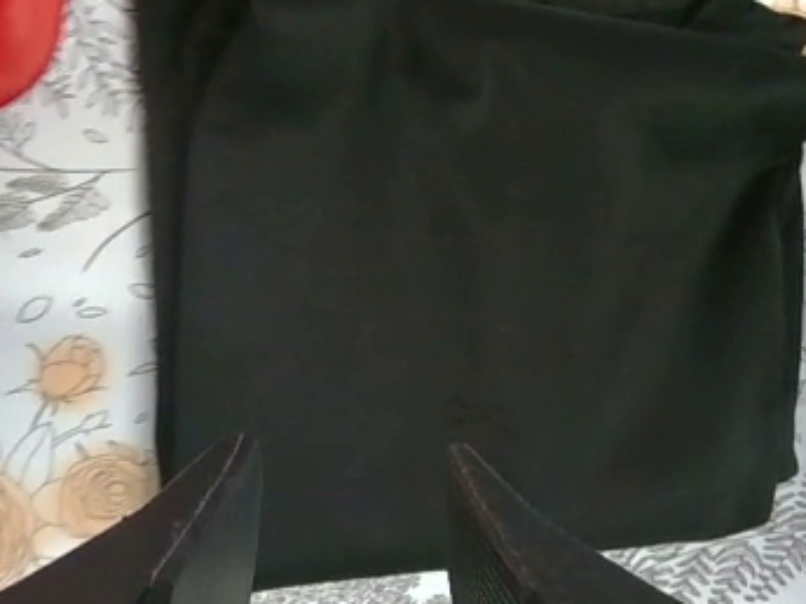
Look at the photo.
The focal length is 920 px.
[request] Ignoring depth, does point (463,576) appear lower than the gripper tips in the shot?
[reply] yes
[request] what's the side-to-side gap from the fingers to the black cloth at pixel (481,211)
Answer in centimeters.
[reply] right 4.1 centimeters
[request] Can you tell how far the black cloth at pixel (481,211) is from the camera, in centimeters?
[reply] 28.9 centimeters
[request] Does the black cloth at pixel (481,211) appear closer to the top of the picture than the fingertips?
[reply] yes
